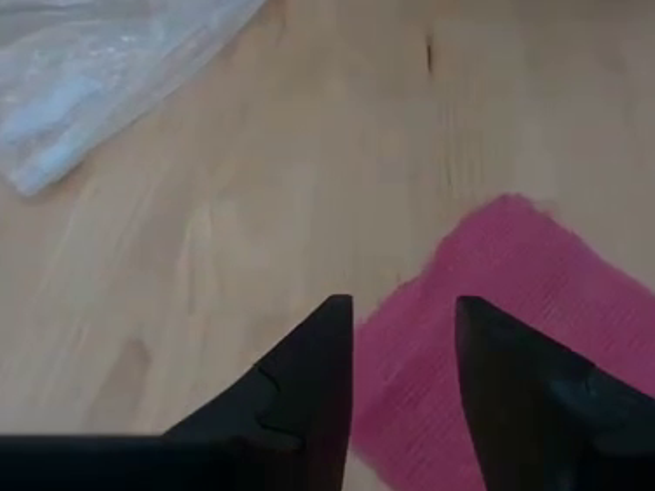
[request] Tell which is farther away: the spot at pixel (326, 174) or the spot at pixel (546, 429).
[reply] The spot at pixel (326, 174) is the farther one.
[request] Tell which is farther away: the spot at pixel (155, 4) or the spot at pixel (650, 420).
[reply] The spot at pixel (155, 4) is the farther one.
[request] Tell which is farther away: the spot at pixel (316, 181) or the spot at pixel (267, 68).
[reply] The spot at pixel (267, 68) is the farther one.
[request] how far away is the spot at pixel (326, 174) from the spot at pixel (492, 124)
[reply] It's about 6.9 centimetres.
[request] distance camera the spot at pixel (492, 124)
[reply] Estimated at 21.5 centimetres.
